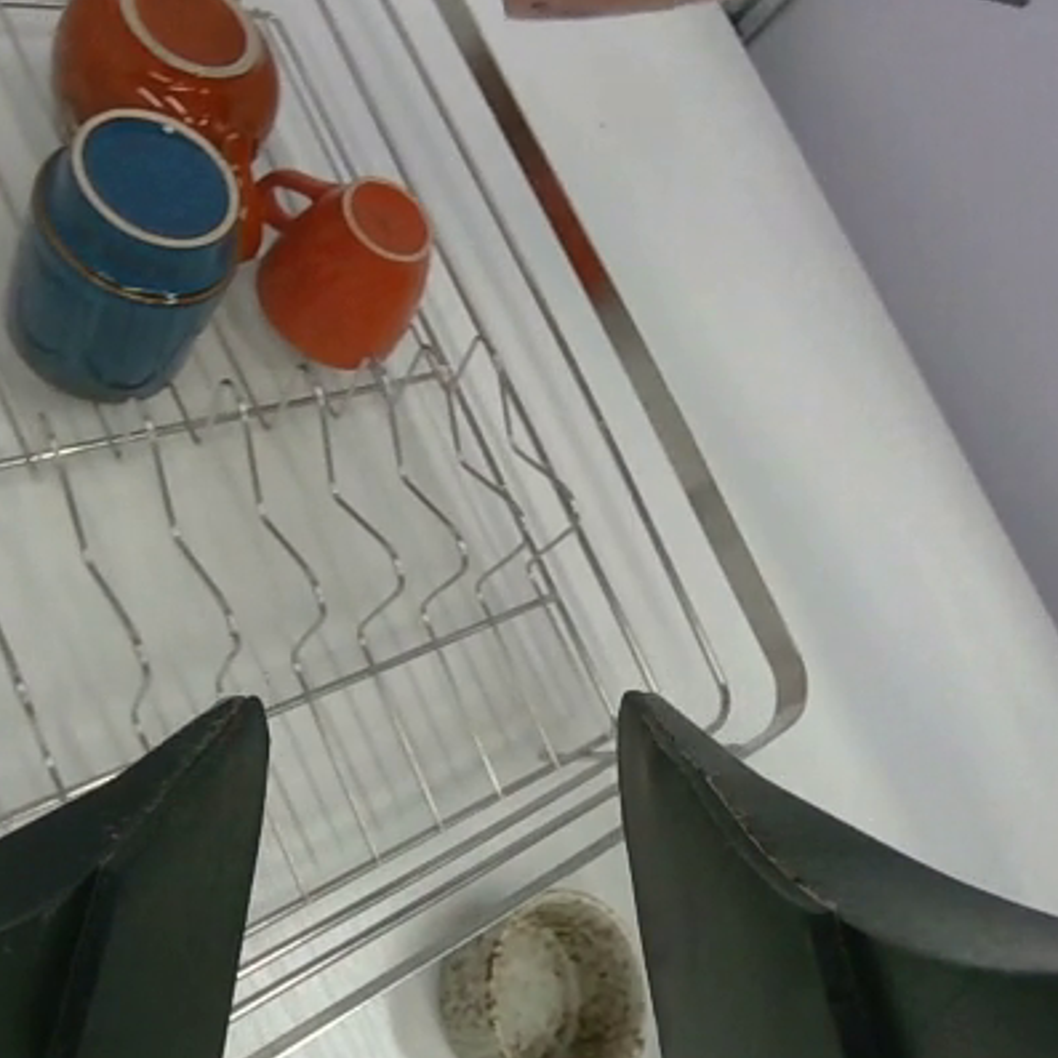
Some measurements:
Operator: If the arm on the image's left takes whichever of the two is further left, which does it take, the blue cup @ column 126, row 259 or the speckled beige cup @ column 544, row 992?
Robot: the blue cup
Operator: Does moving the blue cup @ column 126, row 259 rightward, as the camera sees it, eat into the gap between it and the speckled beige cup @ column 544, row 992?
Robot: yes
